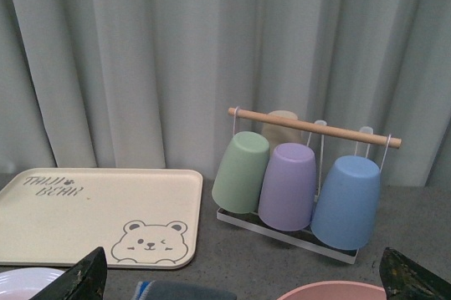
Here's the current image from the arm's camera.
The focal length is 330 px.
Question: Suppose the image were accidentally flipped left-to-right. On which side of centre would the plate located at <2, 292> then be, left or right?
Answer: right

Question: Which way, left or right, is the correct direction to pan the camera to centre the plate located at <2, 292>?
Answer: left

